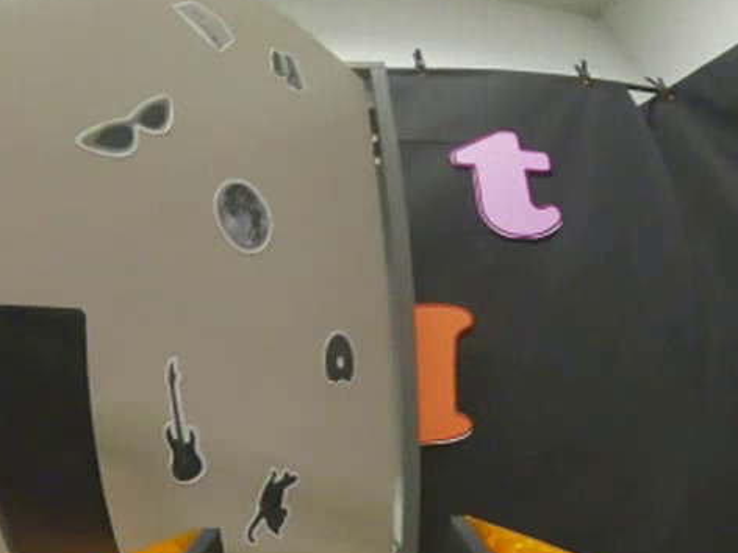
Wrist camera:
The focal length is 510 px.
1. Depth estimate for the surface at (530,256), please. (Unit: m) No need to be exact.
0.88
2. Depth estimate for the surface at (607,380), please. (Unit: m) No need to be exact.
0.84
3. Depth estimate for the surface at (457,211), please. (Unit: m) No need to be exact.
0.89
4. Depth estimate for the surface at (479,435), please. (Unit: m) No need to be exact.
0.83
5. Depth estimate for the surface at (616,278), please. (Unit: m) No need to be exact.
0.87
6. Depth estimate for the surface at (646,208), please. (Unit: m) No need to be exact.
0.90
